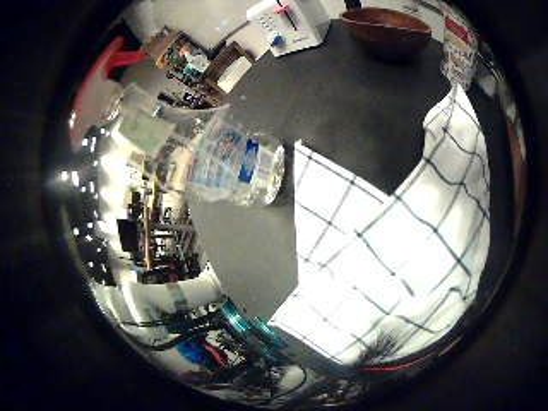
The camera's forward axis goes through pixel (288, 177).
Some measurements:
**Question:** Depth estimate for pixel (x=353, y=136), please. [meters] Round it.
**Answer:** 0.16

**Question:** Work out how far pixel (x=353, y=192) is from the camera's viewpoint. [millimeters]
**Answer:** 135

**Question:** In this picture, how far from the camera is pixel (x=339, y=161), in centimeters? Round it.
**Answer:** 16

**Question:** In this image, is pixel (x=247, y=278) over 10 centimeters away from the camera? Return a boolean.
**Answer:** true

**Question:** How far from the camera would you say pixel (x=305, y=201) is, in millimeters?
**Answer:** 153

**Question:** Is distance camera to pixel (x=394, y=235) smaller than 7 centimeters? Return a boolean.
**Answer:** false

